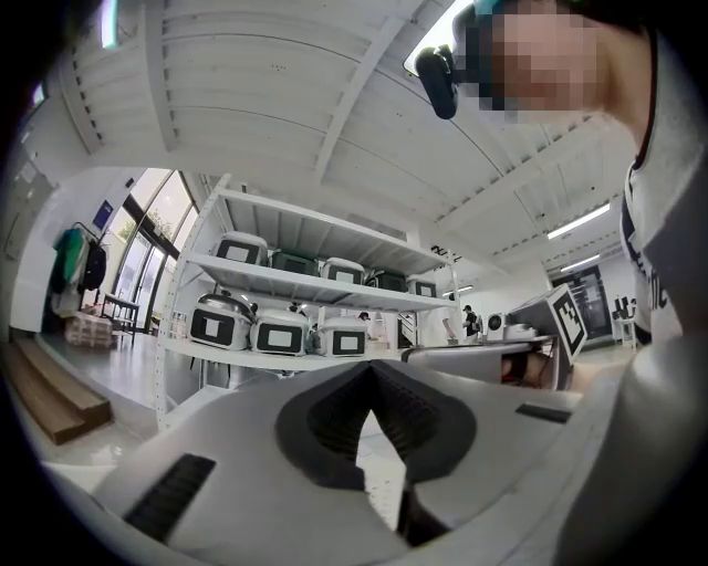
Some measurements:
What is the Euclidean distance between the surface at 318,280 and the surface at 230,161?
179 cm
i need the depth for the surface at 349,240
122 cm
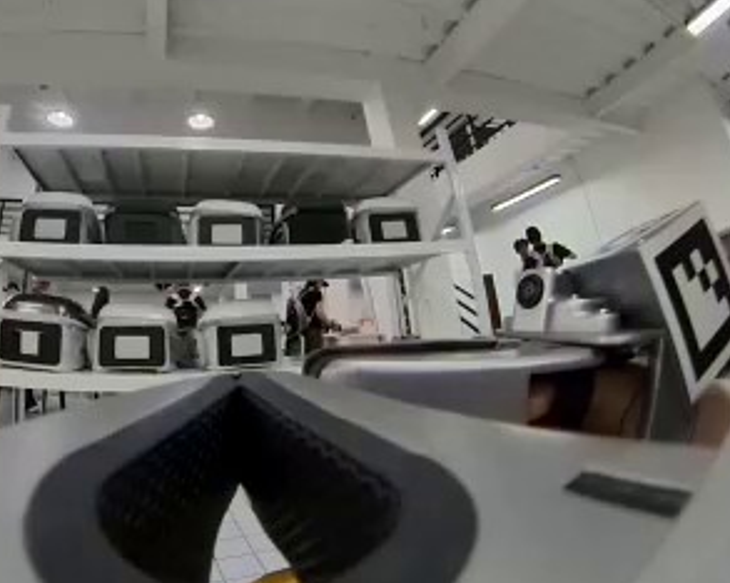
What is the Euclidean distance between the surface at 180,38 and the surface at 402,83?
150 cm
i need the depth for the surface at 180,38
167 cm
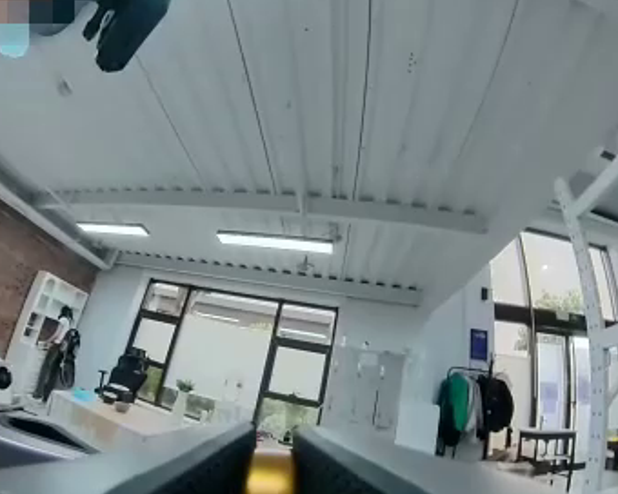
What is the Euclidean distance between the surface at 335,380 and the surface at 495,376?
189 cm
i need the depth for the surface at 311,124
181 cm
